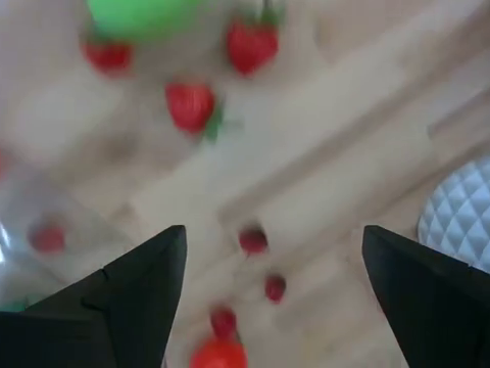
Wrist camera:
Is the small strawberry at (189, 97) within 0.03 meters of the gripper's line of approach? no
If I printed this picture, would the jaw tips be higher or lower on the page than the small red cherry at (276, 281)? In the picture, the jaw tips appear higher than the small red cherry at (276, 281).
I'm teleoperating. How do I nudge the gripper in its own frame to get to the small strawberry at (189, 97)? Move the gripper 1.9 inches left, 1.3 inches up and 4.3 inches forward.
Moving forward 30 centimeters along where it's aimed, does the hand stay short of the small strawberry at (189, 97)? no
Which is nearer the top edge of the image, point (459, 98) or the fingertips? Point (459, 98) is closer to the top edge than the fingertips.
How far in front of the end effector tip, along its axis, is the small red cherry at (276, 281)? About 5.9 inches along the axis.
